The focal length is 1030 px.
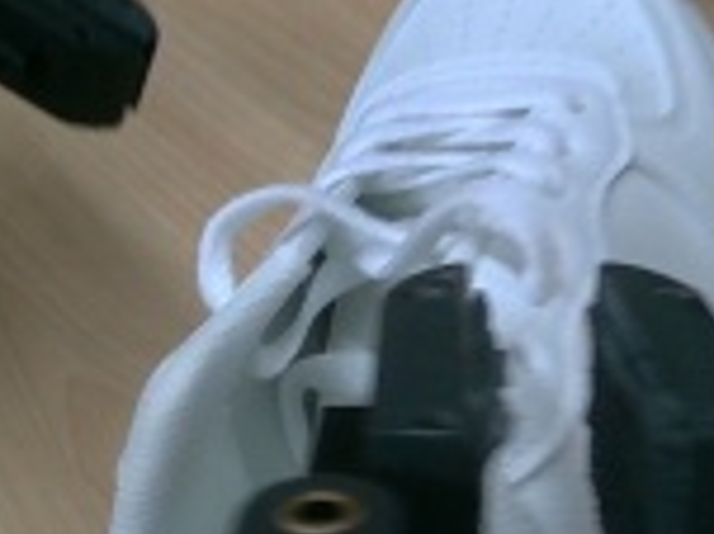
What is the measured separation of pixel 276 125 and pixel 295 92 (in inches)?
0.55

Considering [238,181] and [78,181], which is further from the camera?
[78,181]

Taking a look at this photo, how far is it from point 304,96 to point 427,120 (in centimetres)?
14.1

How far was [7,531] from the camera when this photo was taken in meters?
0.282

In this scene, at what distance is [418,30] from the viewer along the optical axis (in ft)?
0.791

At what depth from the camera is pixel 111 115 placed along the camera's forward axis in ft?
0.742

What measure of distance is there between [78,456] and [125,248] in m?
0.070

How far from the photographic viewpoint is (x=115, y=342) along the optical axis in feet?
1.006

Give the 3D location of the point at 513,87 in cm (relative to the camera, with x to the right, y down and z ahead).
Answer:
(3.2, -3.6, 20.6)

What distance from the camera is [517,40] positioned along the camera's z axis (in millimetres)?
223

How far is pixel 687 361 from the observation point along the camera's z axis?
0.278 feet

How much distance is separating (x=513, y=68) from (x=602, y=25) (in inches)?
1.05

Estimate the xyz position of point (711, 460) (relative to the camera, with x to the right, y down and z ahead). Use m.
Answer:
(0.026, 0.014, 0.074)

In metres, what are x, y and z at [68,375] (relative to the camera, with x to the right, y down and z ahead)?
(-0.083, 0.032, 0.306)

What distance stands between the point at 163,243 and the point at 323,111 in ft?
0.213

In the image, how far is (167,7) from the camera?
394 millimetres

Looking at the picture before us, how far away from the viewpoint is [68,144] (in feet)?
1.211

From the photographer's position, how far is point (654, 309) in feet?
0.316

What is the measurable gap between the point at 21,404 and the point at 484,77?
0.175 m
